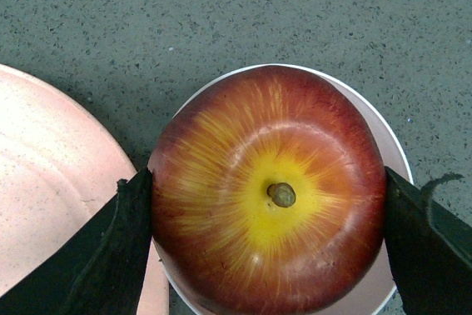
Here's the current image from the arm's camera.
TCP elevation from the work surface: 8.1 centimetres
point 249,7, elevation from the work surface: 0.0 centimetres
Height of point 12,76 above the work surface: 2.8 centimetres
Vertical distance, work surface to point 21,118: 1.5 centimetres
